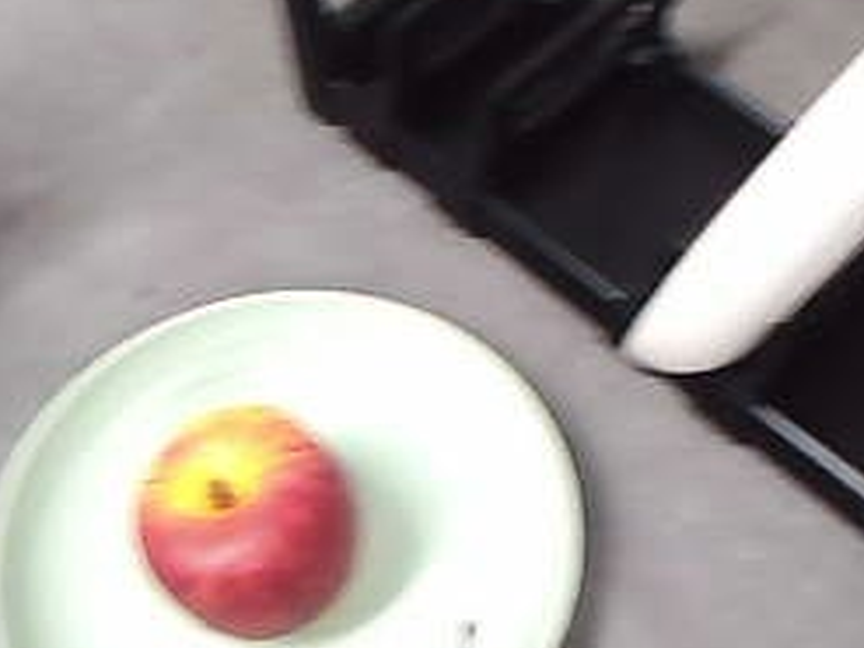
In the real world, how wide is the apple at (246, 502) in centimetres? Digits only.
7.1
